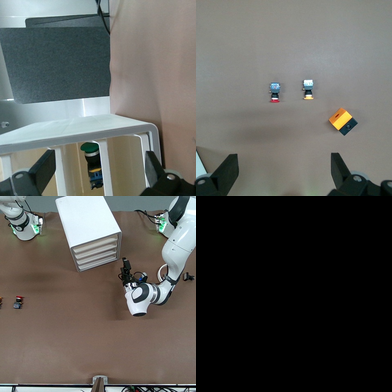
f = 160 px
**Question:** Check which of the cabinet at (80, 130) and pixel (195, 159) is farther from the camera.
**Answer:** The cabinet at (80, 130)

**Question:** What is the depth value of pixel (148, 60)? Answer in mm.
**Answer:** About 264 millimeters

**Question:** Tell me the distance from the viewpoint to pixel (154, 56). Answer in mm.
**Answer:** About 244 millimeters

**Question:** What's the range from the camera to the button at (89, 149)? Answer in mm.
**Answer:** About 274 millimeters

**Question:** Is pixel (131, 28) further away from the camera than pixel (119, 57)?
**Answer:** No

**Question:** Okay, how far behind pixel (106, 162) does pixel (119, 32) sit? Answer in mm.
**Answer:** About 207 millimeters

